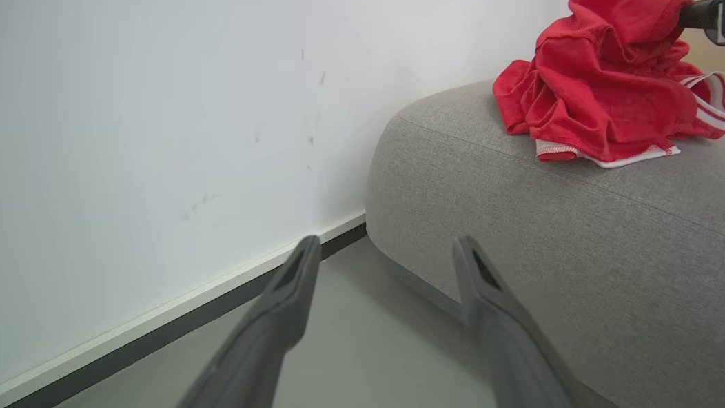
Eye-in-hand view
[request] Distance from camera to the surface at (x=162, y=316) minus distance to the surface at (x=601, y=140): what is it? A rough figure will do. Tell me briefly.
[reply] The surface at (x=162, y=316) is farther by 0.18m.
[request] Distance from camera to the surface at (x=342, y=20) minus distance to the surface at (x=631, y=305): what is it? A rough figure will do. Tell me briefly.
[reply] The surface at (x=342, y=20) is farther by 0.23m.
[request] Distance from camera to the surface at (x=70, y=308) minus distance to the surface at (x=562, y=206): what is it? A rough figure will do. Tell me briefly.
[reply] The surface at (x=70, y=308) is farther by 0.07m.
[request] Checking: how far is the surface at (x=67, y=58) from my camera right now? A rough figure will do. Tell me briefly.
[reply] 0.33m.
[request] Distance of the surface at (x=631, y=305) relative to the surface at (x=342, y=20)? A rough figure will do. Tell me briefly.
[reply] ~0.52m
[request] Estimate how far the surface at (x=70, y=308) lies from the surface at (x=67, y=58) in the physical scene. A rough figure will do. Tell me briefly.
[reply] Just about 0.28m.
